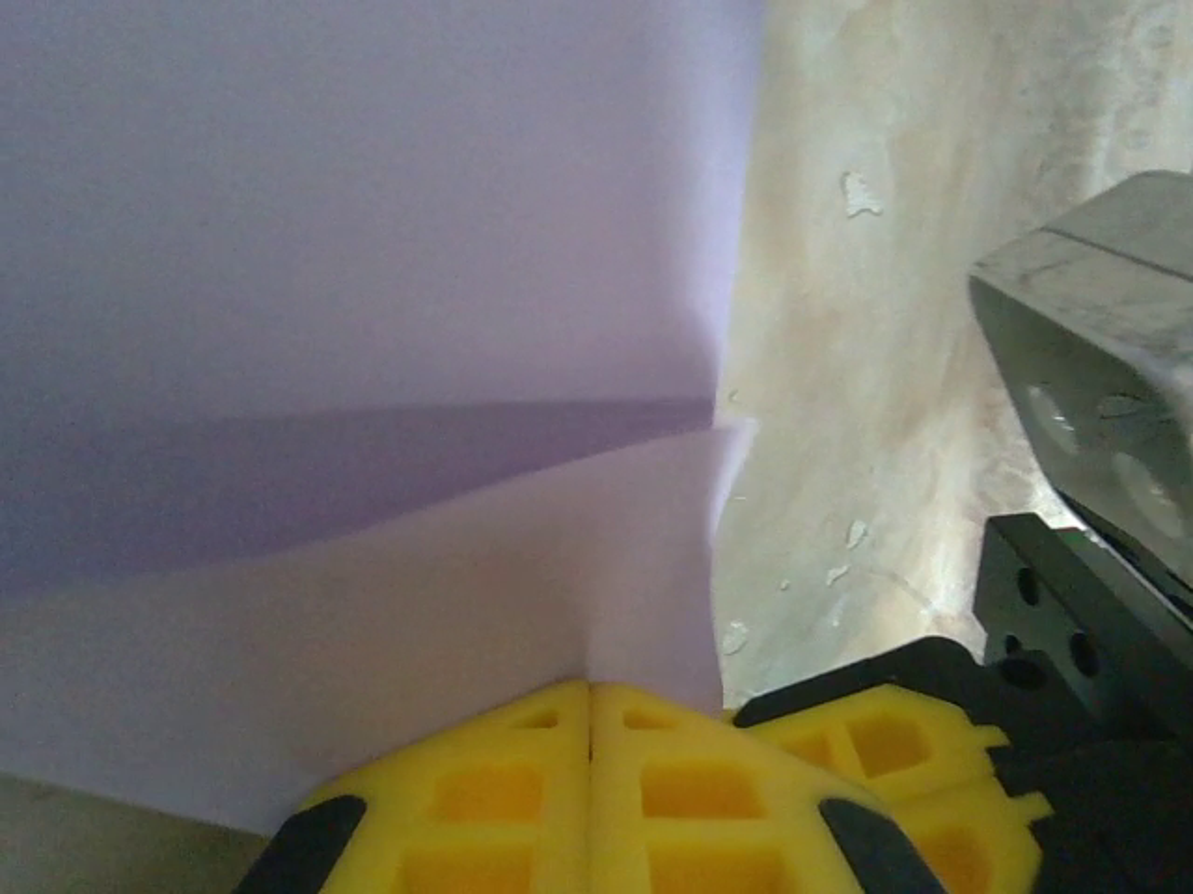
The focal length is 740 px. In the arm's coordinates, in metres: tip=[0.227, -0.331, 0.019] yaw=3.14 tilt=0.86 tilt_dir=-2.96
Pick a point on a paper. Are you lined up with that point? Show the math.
Paper: pixel (205, 693)
Going straight down, the gripper lands at: (567, 707)
Error right in the picture ≈ -0.043 m
Error up in the picture ≈ 0.025 m
Picture right, in the arm's axes = (cos(yaw), sin(yaw)) = (cos(3.14), sin(3.14)) = (-1.000, 0.002)
Picture up, in the arm's axes = (-sin(yaw), cos(yaw)) = (-0.002, -1.000)
Move = error right × picture right + error up × picture up = -0.043 × (-1.000, 0.002) + 0.025 × (-0.002, -1.000) = (0.043, -0.025) m
New position = tip + move = (0.227, -0.331) + (0.043, -0.025) = (0.270, -0.356) m
Distance to move = √(0.043² + (-0.025)²) = 0.050 m
Lined up (within 0.02 m)? 0.050 ≥ 0.02, so no
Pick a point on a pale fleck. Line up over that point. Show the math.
Pale fleck: pixel (735, 637)
Going straight down, the gripper lands at: (567, 707)
Error right in the picture ≈ 0.042 m
Error up in the picture ≈ -0.009 m (as if seen from straight overhead; perspective puts the point's pixel above the landing spot)
Picture right, in the arm's axes = (cos(yaw), sin(yaw)) = (cos(3.14), sin(3.14)) = (-1.000, 0.002)
Picture up, in the arm's axes = (-sin(yaw), cos(yaw)) = (-0.002, -1.000)
Move = error right × picture right + error up × picture up = 0.042 × (-1.000, 0.002) + (-0.009) × (-0.002, -1.000) = (-0.042, 0.009) m
New position = tip + move = (0.227, -0.331) + (-0.042, 0.009) = (0.185, -0.322) m
Distance to move = √((-0.042)² + 0.009²) = 0.043 m
Lined up to begin with (within 0.02 m)? 0.043 ≥ 0.02, so no
